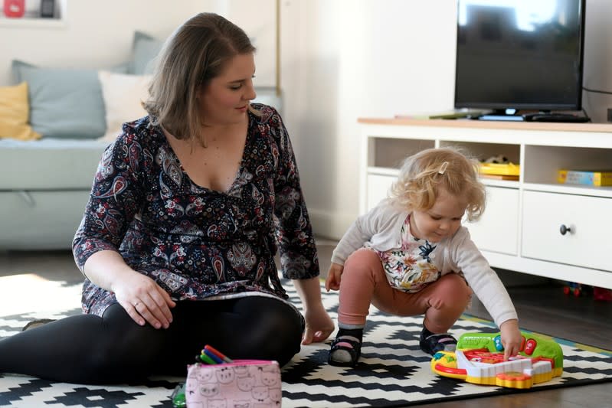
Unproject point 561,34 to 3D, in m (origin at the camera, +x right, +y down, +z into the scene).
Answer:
(0.77, -0.51, 2.77)

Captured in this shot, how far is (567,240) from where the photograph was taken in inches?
99.6

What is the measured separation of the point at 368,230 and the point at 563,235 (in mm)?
812

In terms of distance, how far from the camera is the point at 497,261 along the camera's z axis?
279cm

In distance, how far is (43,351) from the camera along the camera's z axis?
5.40 feet

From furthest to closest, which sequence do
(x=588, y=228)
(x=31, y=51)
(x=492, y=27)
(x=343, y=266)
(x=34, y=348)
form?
(x=31, y=51), (x=492, y=27), (x=588, y=228), (x=343, y=266), (x=34, y=348)

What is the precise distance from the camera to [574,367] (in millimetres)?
1882

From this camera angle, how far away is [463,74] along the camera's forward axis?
318 centimetres

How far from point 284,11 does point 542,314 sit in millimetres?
2456

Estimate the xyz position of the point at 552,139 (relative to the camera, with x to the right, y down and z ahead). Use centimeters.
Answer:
(69, -18, 258)

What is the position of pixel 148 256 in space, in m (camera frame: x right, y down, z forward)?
(-0.30, 0.10, 1.75)

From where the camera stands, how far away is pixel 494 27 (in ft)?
9.93

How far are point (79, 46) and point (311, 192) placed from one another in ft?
4.40

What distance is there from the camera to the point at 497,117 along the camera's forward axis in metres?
2.89

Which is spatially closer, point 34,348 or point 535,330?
point 34,348

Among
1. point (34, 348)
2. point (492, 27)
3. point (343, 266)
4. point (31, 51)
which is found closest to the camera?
point (34, 348)

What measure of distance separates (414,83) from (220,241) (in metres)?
2.08

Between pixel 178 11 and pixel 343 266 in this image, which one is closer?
pixel 343 266

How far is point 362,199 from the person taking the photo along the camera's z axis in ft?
11.1

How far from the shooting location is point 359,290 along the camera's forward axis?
6.19ft

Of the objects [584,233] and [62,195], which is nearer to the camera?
[584,233]

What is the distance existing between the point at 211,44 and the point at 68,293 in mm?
1288

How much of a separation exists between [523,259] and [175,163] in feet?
4.33
